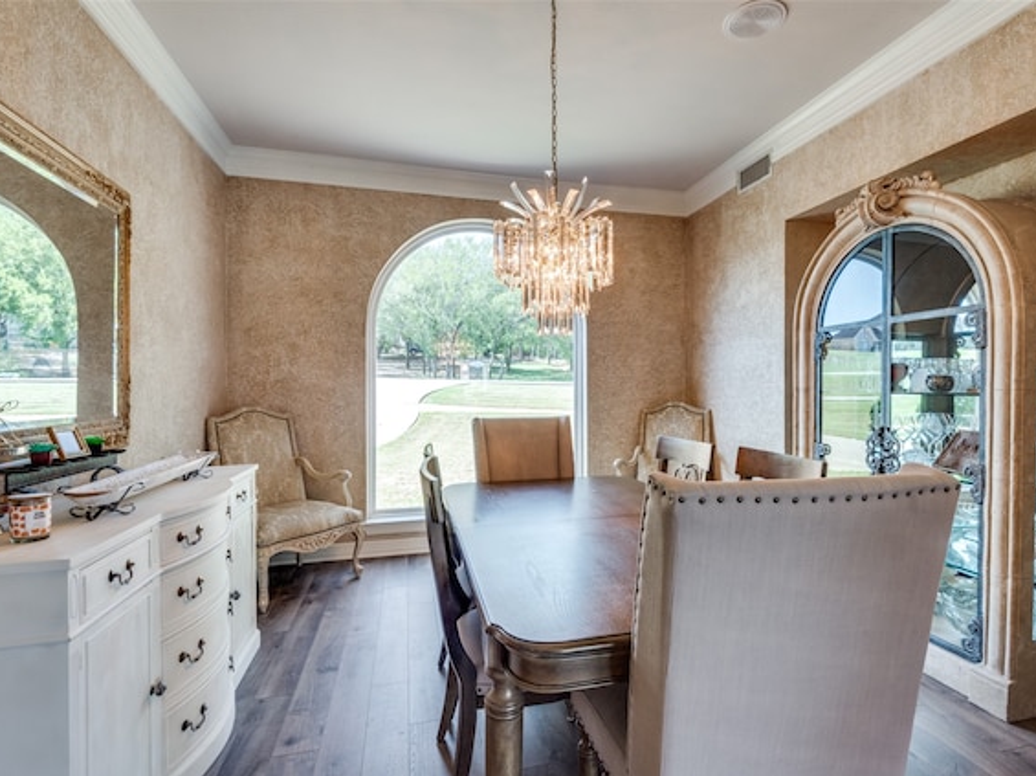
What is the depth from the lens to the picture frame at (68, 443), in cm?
177.4
